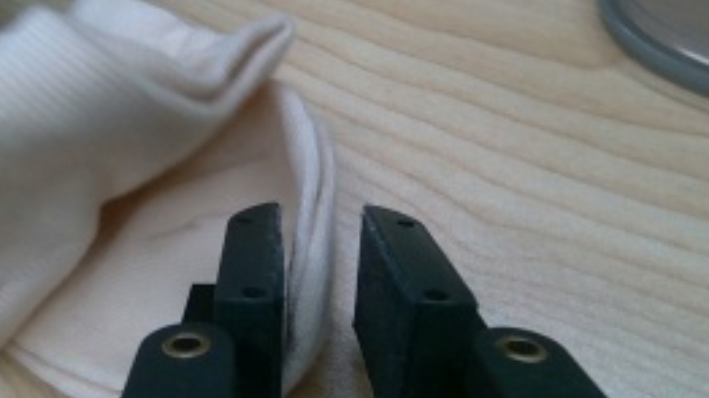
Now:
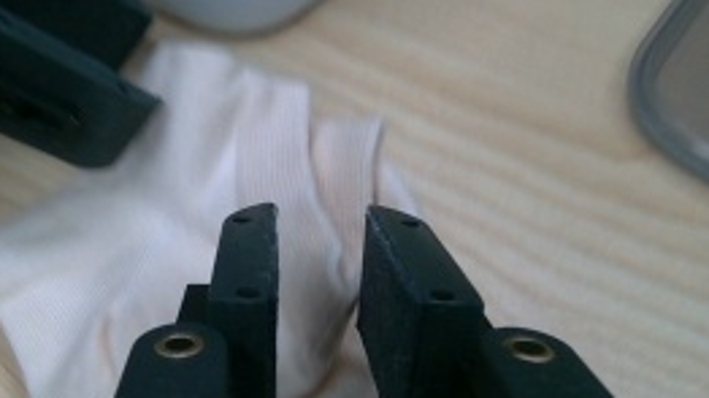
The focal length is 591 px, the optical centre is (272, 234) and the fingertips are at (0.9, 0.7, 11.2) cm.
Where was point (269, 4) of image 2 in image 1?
out of view
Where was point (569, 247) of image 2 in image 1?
[530, 165]
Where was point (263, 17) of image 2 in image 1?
out of view
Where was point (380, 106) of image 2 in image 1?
[325, 33]
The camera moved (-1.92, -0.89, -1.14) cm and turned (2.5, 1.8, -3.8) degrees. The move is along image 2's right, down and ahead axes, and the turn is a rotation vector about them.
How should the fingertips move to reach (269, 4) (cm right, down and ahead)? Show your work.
Match in image 1: out of view, so can't triangulate
Depth by eye ≈ 18.5 cm
Right of the camera = (x - centre x) × depth / focal length = (269 - 272) × 18.5 / 591 = -0.1 cm
Down from the camera = (y - centre y) × depth / focal length = (4 - 234) × 18.5 / 591 = -7.2 cm
From the fingertips = (right, down, depth) - fingertips = (-0.1, -7.2, 18.5) - (0.9, 0.7, 11.2) = (-1.0, -7.9, 7.3) cm
If I closed now, would that point be between the fingertips? no
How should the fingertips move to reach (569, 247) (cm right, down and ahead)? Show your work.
Match in image 1: (530, 165)
Lens distortion: small
With the camera's turn undone = (530, 165) rotated by (-2.5, -1.8, 3.8) degrees = (510, 208)
Shift in x = 510 - 569 = -59 px
Pixels from centre = 510 - 272 = 238 px
Depth = (focal length × move right - pixels from centre × move ahead) / shift = (591 × (-1.92) - 238 × (-1.14)) / (-59) = (-1134.72 - (-271.32)) / (-59) = -863.4 / (-59) = 14.6 cm
Right of the camera = (x - centre x) × depth / focal length = (569 - 272) × 14.6 / 591 = 7.3 cm
Down from the camera = (y - centre y) × depth / focal length = (247 - 234) × 14.6 / 591 = 0.3 cm
From the fingertips = (right, down, depth) - fingertips = (7.3, 0.3, 14.6) - (0.9, 0.7, 11.2) = (6.4, -0.4, 3.4) cm
If I closed now, would that point be between the fingertips? no
